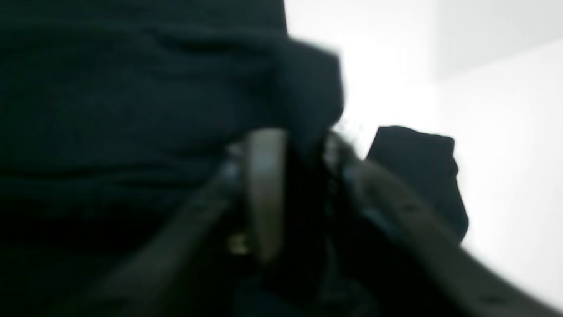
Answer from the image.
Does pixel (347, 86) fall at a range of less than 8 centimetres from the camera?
No
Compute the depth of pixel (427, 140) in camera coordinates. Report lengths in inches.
I'd estimate 6.8 inches.
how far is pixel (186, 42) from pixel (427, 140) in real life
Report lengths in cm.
Approximately 12.5 centimetres.
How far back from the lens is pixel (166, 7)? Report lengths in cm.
Looks like 16.3 centimetres.
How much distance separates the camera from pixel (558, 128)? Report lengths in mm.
Estimated at 192 millimetres.
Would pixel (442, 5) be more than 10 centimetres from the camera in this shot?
Yes
